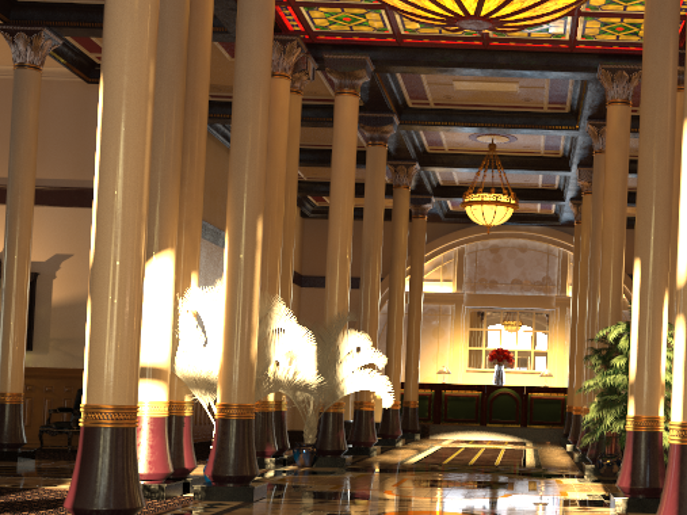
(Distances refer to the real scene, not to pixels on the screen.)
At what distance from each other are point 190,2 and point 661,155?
5154 millimetres

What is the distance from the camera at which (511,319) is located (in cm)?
3283

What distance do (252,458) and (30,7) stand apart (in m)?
8.52

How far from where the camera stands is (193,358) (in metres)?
12.1

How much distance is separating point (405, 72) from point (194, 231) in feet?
21.4

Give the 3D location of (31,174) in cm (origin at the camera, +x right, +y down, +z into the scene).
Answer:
(-415, -109, 1724)

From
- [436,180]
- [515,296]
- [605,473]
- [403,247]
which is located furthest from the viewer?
[515,296]

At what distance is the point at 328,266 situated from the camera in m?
17.2

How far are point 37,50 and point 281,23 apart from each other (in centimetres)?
330

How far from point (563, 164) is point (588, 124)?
4712 mm

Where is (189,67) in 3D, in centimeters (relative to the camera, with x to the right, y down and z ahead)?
(-154, -192, 1278)

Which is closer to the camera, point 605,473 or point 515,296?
point 605,473

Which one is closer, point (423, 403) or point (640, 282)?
point (640, 282)

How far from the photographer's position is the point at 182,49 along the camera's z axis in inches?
474

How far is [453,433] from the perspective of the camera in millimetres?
28858

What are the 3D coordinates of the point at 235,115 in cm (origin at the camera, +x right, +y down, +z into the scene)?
(-100, -134, 1182)

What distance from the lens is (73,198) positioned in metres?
20.8

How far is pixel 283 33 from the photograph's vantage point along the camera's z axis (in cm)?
1667

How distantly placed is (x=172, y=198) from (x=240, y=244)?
2.69ft

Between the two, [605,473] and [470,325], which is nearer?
[605,473]

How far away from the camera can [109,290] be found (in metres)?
8.17

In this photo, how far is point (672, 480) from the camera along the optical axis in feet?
24.6

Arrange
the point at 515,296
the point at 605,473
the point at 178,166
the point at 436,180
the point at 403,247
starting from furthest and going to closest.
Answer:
the point at 515,296 → the point at 436,180 → the point at 403,247 → the point at 605,473 → the point at 178,166
